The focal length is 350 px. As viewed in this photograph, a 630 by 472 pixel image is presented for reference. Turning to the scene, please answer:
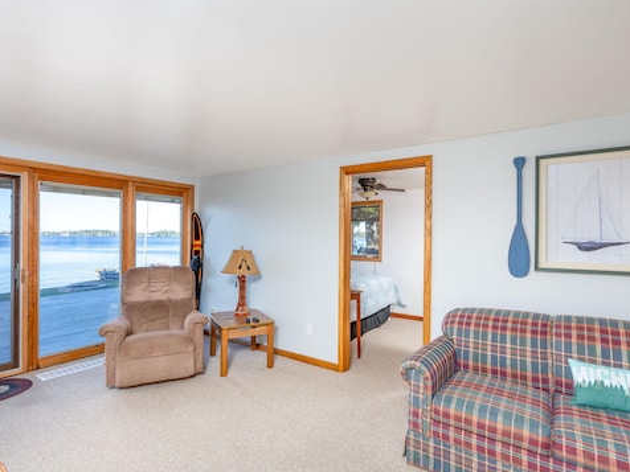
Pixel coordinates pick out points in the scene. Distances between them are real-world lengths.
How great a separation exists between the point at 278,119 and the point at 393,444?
2480 mm

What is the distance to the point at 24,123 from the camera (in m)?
2.92

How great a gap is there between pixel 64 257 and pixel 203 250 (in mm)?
1690

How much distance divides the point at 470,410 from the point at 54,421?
2.99m

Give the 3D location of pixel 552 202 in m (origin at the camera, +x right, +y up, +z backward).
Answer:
(1.81, 0.25, -2.59)

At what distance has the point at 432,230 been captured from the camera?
3.16 m

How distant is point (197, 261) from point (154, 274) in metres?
1.11

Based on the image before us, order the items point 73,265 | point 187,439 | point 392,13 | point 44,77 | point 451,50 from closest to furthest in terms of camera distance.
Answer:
point 392,13
point 451,50
point 44,77
point 187,439
point 73,265

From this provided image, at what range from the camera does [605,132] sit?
2.41 m

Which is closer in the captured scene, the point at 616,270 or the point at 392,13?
the point at 392,13

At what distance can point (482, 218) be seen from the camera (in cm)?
290

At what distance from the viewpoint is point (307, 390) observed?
327cm

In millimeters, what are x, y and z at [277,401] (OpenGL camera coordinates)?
(-318, -1433, -3058)

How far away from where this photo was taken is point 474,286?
2930 mm

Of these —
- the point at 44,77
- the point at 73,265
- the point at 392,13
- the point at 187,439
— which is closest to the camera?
the point at 392,13

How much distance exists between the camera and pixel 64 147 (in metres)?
3.70

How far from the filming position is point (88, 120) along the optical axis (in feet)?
9.17

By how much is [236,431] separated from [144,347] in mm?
1304

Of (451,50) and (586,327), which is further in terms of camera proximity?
(586,327)

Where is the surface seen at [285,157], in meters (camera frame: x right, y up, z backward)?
(-0.32, 0.88, -3.95)

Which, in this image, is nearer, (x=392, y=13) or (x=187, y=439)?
(x=392, y=13)

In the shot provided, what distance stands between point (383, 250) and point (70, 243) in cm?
476

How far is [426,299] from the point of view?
3.17m
